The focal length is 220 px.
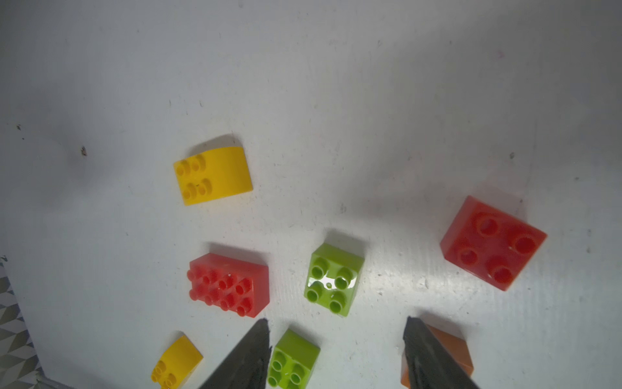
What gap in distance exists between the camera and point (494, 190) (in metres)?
0.11

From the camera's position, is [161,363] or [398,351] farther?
[161,363]

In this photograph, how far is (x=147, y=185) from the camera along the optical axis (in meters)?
0.20

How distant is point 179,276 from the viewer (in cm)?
20.9

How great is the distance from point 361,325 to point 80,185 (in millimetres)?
317

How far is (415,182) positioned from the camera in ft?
0.41

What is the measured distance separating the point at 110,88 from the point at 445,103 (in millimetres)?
268

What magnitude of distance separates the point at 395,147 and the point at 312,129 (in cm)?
5.2

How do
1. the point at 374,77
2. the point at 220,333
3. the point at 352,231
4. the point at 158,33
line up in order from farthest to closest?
1. the point at 220,333
2. the point at 158,33
3. the point at 352,231
4. the point at 374,77

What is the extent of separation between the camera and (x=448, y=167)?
0.384 ft

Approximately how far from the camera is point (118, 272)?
243 millimetres

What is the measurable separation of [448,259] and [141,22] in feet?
0.87

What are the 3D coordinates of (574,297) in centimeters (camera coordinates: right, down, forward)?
(12.8, 4.5, 10.9)

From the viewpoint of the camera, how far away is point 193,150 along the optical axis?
0.17 m

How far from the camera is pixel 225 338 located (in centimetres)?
20.5

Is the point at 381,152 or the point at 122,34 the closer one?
the point at 381,152

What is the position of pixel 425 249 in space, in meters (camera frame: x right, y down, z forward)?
(0.062, 0.027, 0.130)
